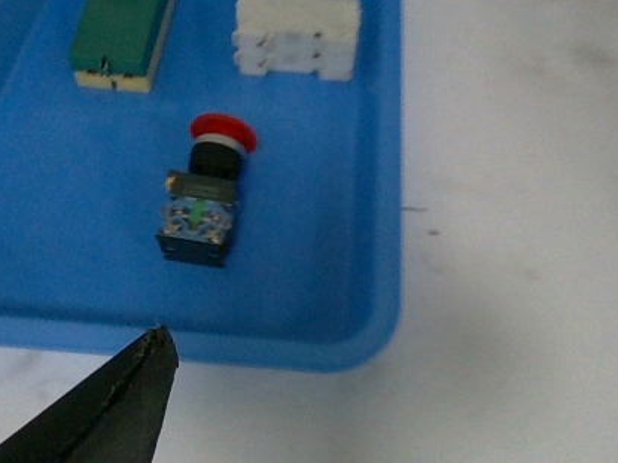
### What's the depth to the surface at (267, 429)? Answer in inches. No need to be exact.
11 in

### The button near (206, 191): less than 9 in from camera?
no

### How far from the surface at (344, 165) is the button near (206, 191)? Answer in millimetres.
92 mm

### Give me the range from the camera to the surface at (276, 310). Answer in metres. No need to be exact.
0.31 m

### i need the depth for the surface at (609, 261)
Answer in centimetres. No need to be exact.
34 cm

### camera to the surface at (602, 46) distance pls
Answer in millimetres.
427 mm

